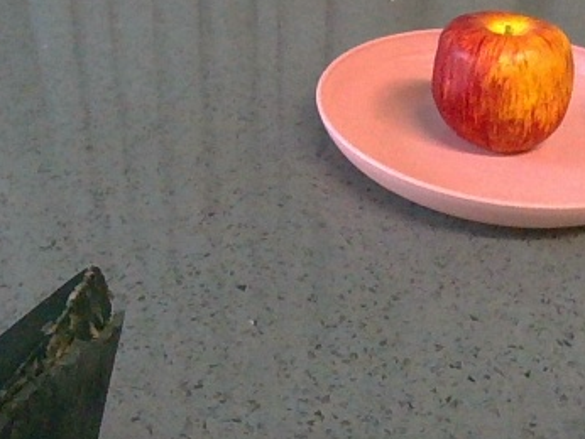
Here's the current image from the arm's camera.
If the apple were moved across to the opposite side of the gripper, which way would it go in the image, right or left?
Left
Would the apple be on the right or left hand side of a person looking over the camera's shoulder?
Right
